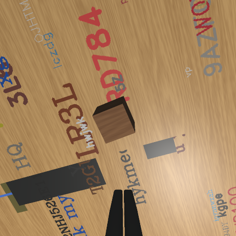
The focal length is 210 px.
Depth of the block seen at (114, 120) from the viewer?

approx. 238 mm

Looking at this photo, is point (173, 184) or point (122, 134) farther from where the picture was taken?

point (173, 184)

Point (53, 112) — depth?

approx. 279 mm

